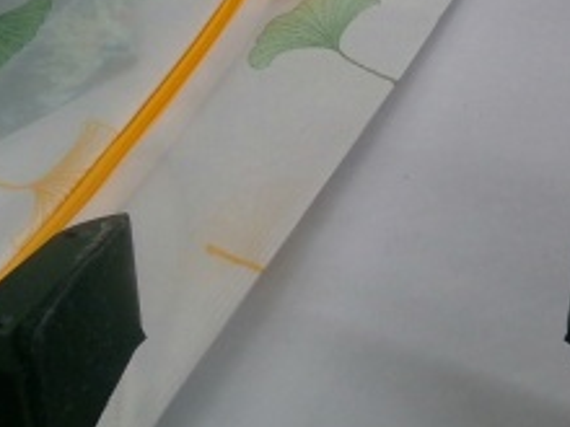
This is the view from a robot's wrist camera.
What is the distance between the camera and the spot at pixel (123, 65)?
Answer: 236 mm
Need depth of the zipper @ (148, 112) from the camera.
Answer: 214 mm
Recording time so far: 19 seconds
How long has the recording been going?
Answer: It has been going for 19 seconds.
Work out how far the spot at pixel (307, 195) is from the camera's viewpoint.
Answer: 173 mm
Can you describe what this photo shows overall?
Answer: A pale, partly see-through bag or pouch printed with leaf shapes lies on a plain whitish-grey surface, with an orange strip running diagonally across it. A dark gripper finger reaches in at the lower left, and a bit of something dark shows at the right edge. The picture is slightly blurry.
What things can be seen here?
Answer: There is a pale leaf-patterned pouch, an orange strip along it, a plain light surface and a dark gripper finger.
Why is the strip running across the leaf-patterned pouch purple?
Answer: The strip isn't purple; it is orange.
